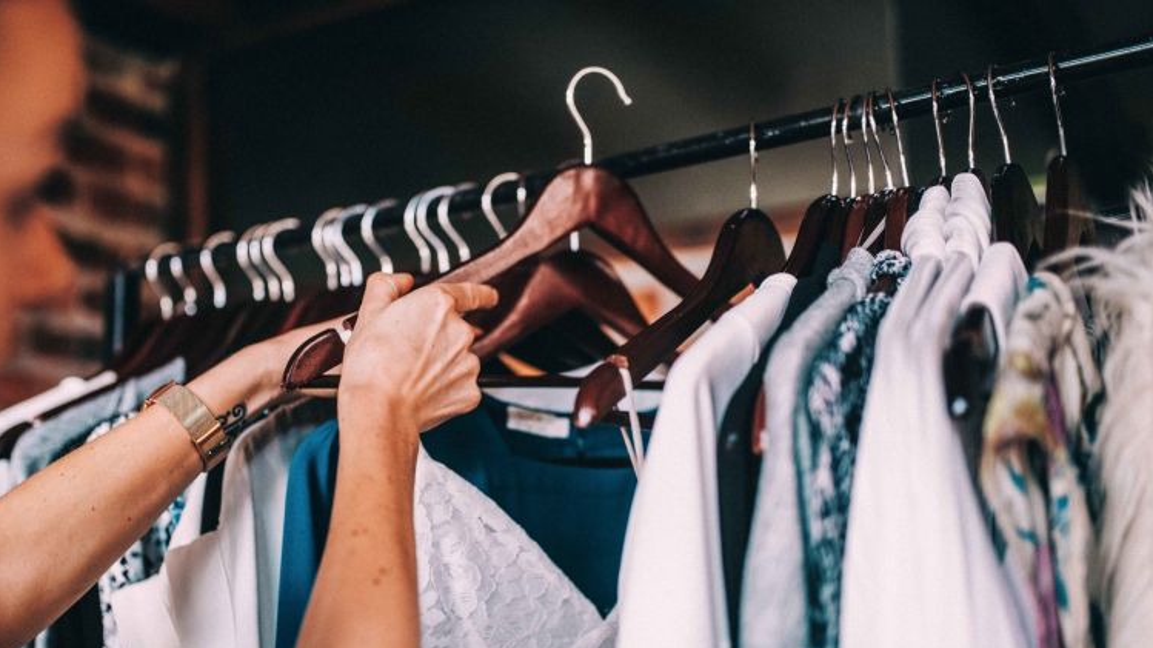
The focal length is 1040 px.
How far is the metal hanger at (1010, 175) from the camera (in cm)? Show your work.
Edges: (991, 70), (1000, 241)
True size ≈ 11.8 cm
Size in pixels = √((1000 − 991)² + (241 − 70)²) = 171 px
Depth = focal length × true size / size in pixels = 1040 × 11.8 / 171 = 71.8 cm
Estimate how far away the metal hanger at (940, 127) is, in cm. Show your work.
Edges: (936, 80), (942, 185)
True size ≈ 7.9 cm
Size in pixels = √((942 − 936)² + (185 − 80)²) = 105 px
Depth = focal length × true size / size in pixels = 1040 × 7.9 / 105 = 78.2 cm
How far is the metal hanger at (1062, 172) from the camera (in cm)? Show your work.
Edges: (1053, 57), (1053, 255)
True size ≈ 12.9 cm
Size in pixels = 255 − 57 = 198 px
Depth = focal length × true size / size in pixels = 1040 × 12.9 / 198 = 67.8 cm
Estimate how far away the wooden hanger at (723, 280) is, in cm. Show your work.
Edges: (574, 404), (778, 230)
True size ≈ 19.0 cm
Size in pixels = √((778 − 574)² + (404 − 230)²) = 268 px
Depth = focal length × true size / size in pixels = 1040 × 19.0 / 268 = 73.7 cm
